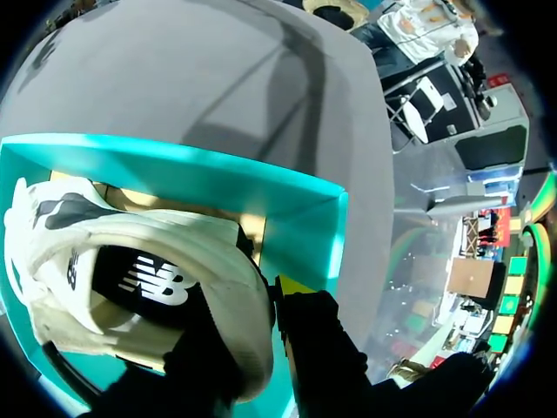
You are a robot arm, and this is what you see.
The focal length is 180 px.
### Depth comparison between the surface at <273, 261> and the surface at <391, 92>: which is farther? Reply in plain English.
Farther: the surface at <391, 92>

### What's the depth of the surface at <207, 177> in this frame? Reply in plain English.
0.101 m or so.

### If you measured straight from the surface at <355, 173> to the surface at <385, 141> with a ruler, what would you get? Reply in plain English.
It's about 0.151 m.

